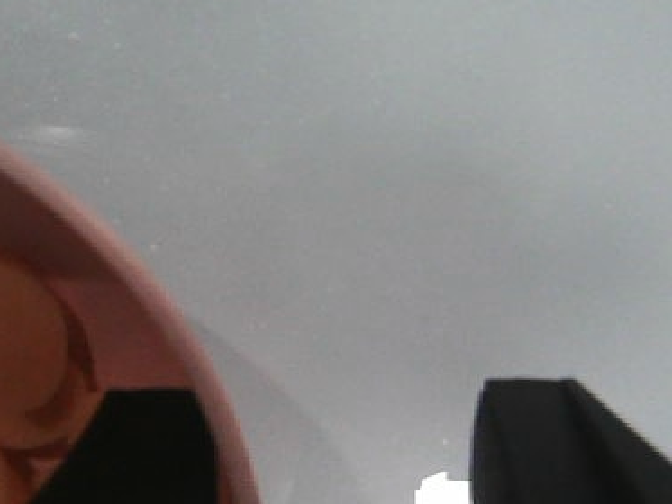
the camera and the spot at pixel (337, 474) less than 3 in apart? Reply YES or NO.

NO

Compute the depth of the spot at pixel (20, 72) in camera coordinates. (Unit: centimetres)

about 17 cm

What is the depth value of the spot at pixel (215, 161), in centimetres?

about 17 cm

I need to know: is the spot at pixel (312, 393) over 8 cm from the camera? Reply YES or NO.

YES

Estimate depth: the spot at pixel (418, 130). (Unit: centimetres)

about 17 cm

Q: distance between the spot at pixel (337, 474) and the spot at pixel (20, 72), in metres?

about 0.10 m

